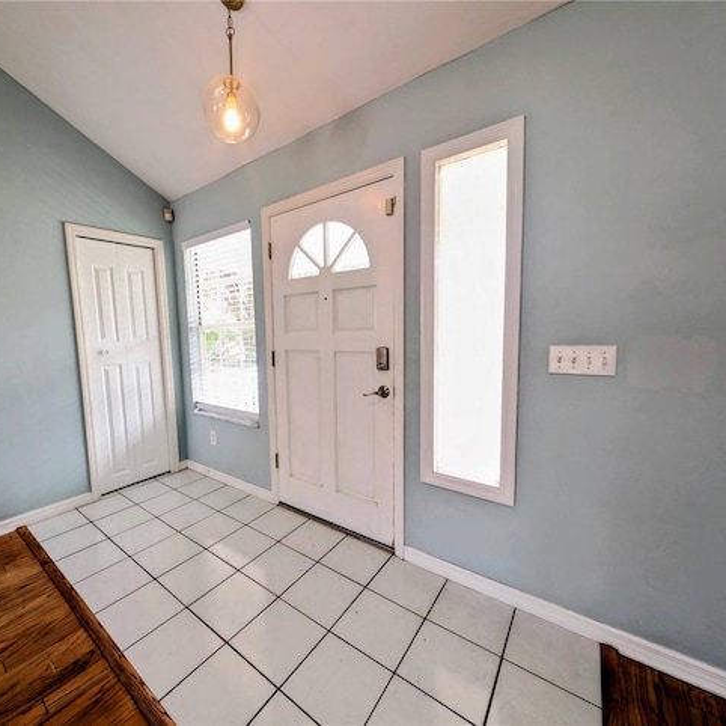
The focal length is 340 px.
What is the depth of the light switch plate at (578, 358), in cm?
134.0
